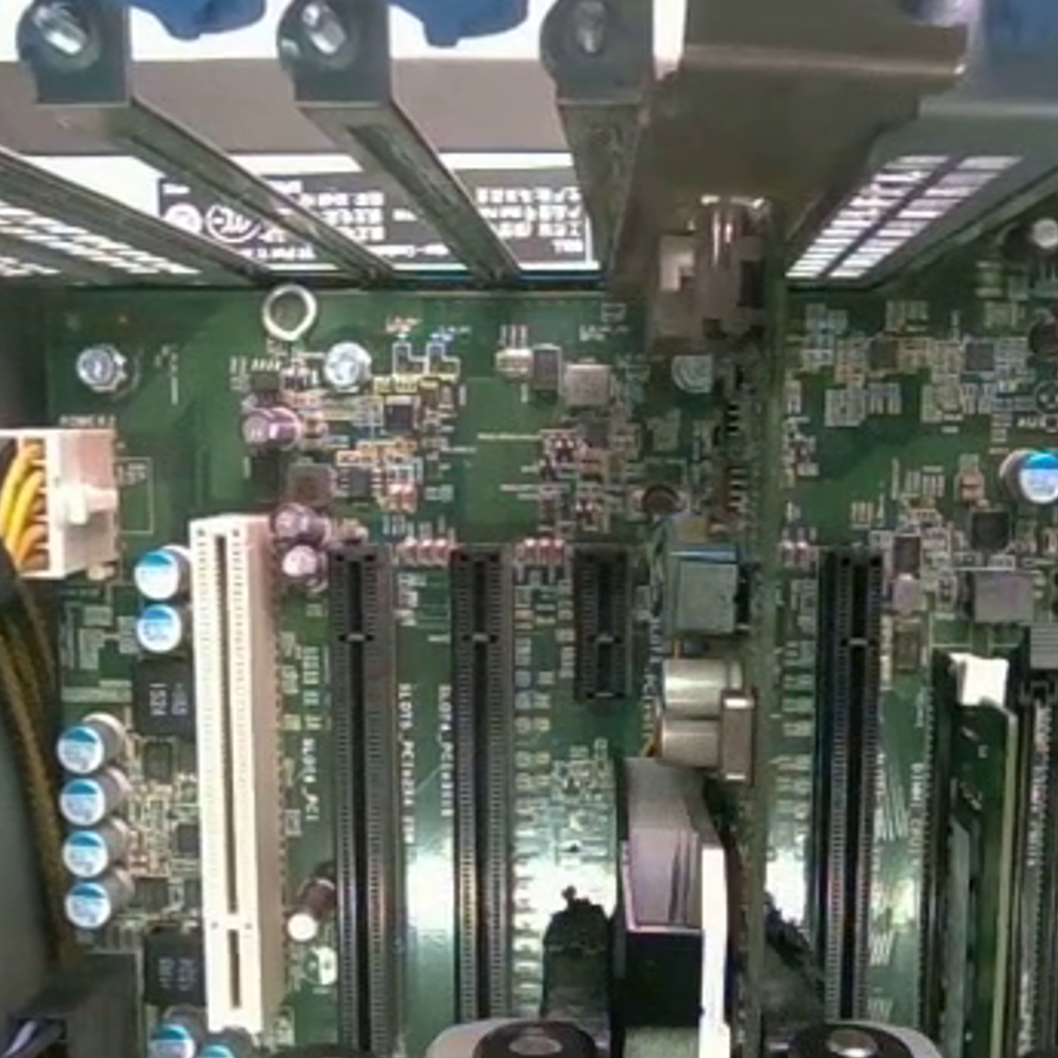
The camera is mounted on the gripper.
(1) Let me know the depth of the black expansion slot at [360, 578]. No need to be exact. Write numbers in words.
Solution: Twenty centimetres.
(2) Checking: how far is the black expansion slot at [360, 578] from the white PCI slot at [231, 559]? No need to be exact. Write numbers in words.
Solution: Two centimetres.
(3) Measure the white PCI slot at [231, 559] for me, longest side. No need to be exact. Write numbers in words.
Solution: Nine centimetres.
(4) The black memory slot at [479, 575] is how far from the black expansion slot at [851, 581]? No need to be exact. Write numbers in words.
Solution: Six centimetres.
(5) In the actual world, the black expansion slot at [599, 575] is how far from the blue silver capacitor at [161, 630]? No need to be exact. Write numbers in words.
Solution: Seven centimetres.
